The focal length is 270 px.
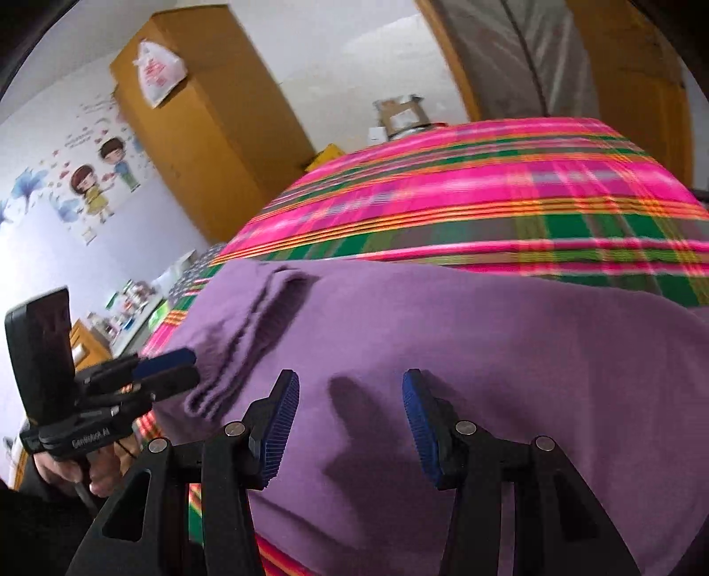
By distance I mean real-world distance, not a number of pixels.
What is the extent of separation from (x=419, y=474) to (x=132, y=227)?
1959mm

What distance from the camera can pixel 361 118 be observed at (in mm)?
1244

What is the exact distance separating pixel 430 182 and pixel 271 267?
21.9 centimetres

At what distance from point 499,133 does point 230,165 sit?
1.199 metres

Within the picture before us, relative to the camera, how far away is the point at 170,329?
36.4 cm

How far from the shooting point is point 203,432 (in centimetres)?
15.5

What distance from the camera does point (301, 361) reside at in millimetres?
170

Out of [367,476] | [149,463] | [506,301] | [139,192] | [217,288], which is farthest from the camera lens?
[139,192]

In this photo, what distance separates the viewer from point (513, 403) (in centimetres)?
9.6

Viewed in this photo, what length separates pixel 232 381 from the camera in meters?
0.173

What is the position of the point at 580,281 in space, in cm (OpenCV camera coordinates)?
(13.9, -1.4, 12.5)

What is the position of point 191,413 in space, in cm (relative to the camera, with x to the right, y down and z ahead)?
(-11.3, 7.6, 15.6)

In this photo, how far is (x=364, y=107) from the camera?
1182 millimetres

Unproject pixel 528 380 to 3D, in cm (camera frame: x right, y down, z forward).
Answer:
(7.6, 3.3, 9.8)

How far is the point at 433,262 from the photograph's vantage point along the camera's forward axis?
0.655 ft

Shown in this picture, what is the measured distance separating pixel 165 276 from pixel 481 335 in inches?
67.64

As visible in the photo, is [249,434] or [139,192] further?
[139,192]

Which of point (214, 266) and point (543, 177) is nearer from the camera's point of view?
point (543, 177)

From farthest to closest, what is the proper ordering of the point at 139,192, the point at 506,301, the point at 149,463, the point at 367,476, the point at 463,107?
1. the point at 139,192
2. the point at 463,107
3. the point at 506,301
4. the point at 367,476
5. the point at 149,463

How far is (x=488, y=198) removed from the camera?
229 mm

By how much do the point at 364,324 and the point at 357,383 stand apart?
0.040m

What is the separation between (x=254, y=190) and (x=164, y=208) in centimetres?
85.8
